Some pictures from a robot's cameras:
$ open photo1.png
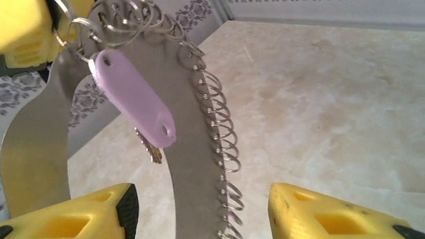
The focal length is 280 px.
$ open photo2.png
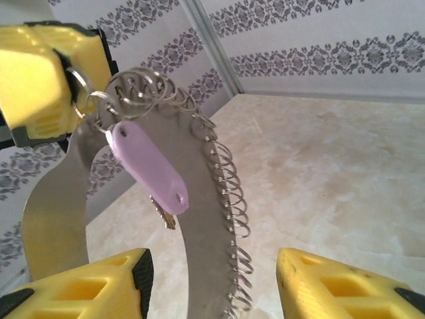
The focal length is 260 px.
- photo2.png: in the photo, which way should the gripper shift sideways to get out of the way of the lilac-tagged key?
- right
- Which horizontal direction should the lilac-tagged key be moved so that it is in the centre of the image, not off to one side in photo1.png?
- right
